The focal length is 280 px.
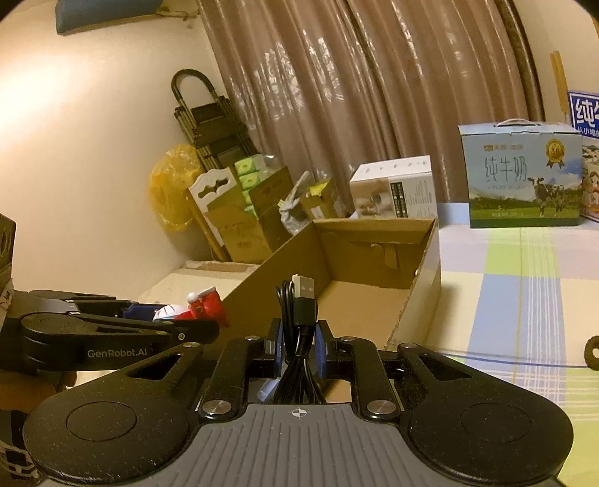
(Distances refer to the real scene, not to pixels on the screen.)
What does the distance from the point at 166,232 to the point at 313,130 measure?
108.5 centimetres

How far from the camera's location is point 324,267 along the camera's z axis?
50.8cm

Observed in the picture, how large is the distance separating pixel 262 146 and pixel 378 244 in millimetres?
1717

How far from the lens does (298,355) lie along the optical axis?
123 mm

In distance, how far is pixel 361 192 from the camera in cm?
58.2

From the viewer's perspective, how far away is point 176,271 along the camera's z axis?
5.222 feet

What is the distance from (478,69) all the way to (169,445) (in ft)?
5.04

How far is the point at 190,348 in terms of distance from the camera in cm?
8.6

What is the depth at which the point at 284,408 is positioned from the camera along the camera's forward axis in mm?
58

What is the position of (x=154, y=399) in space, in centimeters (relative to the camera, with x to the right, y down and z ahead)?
(-3.5, 3.4, 5.5)

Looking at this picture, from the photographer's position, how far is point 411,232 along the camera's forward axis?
0.37 meters

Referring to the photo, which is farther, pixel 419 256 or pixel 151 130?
pixel 151 130

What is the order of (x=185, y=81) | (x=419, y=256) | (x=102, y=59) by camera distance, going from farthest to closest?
1. (x=185, y=81)
2. (x=102, y=59)
3. (x=419, y=256)

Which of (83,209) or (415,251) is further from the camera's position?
(83,209)

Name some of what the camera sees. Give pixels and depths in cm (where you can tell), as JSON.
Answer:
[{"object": "pastel checked cloth", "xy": [524, 285], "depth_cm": 33.7}, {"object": "bundled black USB cable", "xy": [298, 330]}]

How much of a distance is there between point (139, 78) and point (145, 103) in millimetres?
191

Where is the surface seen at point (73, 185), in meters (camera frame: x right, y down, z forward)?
(-1.192, -0.389, 1.087)

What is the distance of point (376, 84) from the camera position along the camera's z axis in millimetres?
1204
